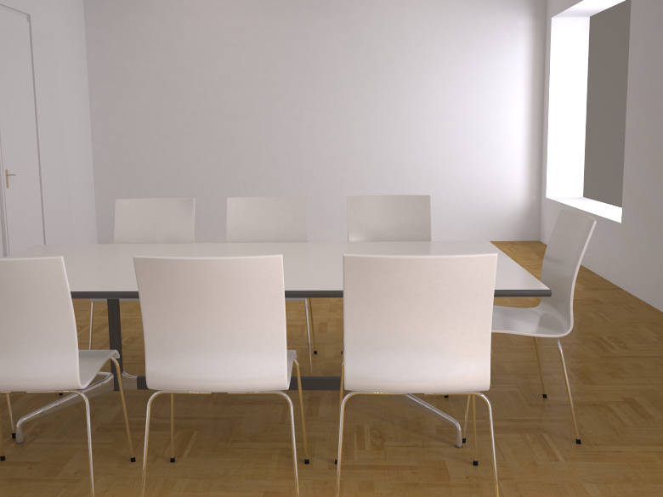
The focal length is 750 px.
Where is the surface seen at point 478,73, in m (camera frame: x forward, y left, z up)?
(8.50, -1.65, 1.96)

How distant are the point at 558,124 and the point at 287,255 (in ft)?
18.5

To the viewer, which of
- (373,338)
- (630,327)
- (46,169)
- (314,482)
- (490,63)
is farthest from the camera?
(490,63)

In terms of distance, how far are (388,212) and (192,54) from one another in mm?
5004

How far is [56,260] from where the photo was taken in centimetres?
235

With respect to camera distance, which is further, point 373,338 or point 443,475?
point 443,475

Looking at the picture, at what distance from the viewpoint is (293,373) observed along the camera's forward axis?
13.4 feet

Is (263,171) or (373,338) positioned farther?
(263,171)

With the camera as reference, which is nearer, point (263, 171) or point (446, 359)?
point (446, 359)

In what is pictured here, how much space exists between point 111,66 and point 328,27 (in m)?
2.53

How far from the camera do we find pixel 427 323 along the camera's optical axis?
241cm

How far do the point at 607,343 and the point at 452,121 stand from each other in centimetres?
445

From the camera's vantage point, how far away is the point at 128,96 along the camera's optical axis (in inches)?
339

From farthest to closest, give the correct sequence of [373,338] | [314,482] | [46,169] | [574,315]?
1. [46,169]
2. [574,315]
3. [314,482]
4. [373,338]

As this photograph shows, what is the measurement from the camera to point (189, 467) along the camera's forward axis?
9.70 feet

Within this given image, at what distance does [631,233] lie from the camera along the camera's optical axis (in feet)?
19.6

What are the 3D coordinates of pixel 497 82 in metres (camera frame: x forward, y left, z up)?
(8.51, -1.86, 1.86)

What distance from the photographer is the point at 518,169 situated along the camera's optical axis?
8.65 meters

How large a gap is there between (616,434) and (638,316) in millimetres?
2216

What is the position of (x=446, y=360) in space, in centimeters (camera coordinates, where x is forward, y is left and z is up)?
(244, -37, -36)

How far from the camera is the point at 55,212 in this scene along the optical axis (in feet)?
24.9

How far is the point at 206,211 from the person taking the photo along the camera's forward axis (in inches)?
346

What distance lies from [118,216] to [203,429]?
1.58 metres
